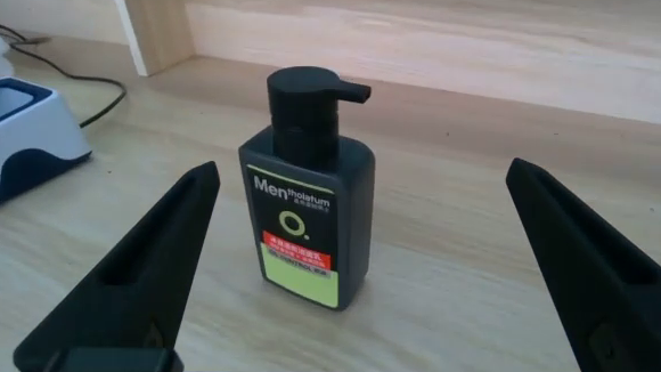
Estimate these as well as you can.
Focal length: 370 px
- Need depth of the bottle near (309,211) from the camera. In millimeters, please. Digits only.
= 191
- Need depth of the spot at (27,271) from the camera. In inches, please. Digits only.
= 9
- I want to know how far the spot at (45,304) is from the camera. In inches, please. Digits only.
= 8
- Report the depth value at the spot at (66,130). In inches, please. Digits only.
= 13
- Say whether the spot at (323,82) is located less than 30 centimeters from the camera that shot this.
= Yes.
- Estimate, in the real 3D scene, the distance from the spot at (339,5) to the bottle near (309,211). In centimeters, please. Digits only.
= 36
